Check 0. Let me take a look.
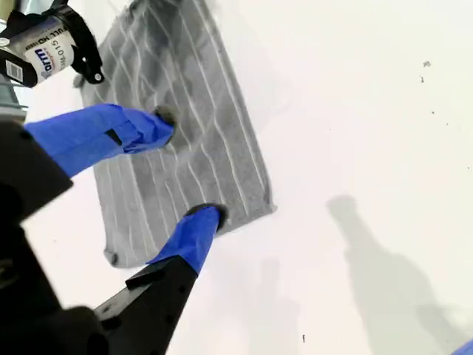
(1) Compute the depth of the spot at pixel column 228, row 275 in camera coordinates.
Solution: approximately 31.6 cm
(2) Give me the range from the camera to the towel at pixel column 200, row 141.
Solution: approximately 34.0 cm
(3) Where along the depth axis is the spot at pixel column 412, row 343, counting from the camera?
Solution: approximately 20.6 cm
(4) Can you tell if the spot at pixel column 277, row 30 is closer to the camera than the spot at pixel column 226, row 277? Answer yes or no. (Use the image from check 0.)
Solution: yes
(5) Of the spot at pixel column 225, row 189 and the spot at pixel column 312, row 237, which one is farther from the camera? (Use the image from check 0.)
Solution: the spot at pixel column 225, row 189
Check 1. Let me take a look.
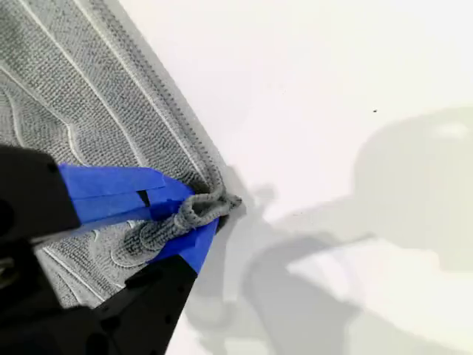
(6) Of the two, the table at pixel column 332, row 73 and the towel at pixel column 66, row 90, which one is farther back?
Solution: the towel
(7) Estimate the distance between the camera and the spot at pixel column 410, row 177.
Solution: approximately 13.0 cm
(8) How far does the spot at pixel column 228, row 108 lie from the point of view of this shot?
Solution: approximately 14.4 cm
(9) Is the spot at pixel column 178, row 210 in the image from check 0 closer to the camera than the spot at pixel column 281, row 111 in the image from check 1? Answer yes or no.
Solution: no
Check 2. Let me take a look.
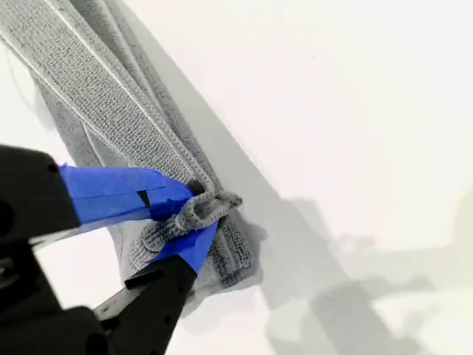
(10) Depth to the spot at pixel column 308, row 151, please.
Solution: approximately 15.9 cm
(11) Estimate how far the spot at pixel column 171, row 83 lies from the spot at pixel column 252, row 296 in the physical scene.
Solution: approximately 13.1 cm
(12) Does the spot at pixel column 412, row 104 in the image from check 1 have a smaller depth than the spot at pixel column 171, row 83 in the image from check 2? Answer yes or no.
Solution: yes
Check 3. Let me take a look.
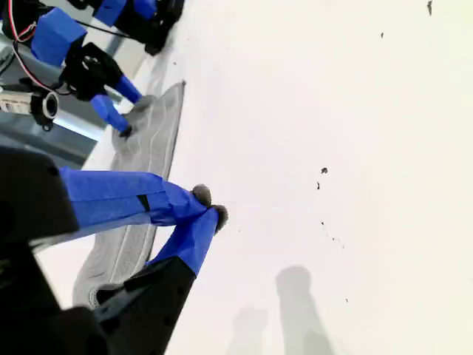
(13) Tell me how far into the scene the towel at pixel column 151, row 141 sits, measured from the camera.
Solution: approximately 43.8 cm
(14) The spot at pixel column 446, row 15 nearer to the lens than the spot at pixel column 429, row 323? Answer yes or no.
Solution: no
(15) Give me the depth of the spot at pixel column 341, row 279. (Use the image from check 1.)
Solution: approximately 15.4 cm
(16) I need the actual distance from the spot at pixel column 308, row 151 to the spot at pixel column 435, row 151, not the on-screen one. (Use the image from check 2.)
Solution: approximately 5.2 cm
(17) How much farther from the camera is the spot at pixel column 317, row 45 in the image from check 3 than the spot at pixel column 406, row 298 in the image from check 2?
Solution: 8.4 cm
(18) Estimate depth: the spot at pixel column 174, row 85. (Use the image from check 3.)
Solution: approximately 46.2 cm
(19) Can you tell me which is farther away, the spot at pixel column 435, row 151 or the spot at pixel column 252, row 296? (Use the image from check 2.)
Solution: the spot at pixel column 252, row 296
